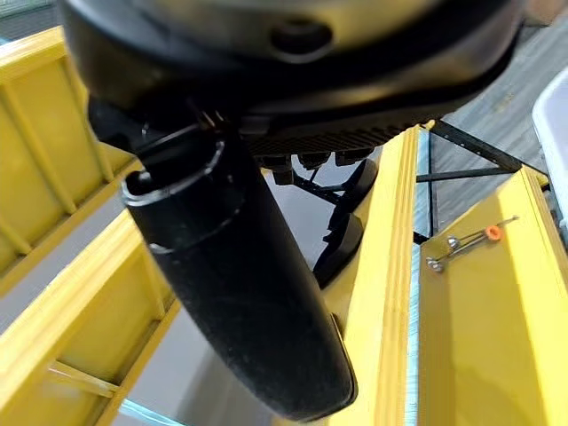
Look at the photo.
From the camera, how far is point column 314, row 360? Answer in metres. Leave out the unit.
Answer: 0.080
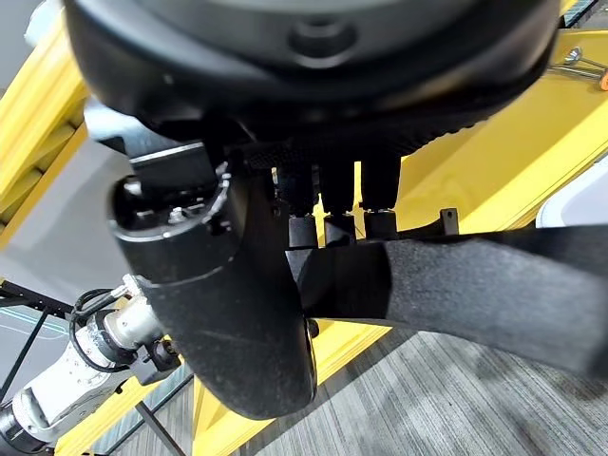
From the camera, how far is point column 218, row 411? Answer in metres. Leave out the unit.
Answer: 0.894
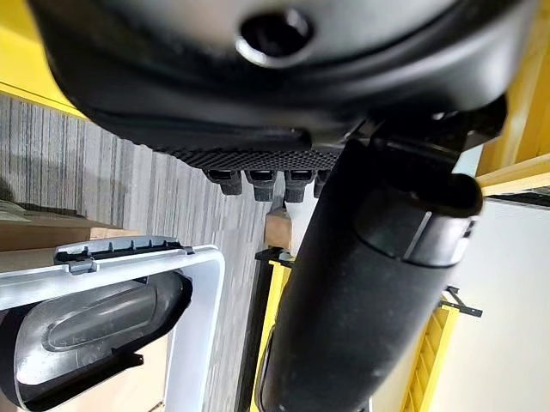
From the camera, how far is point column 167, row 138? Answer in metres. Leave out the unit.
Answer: 0.062
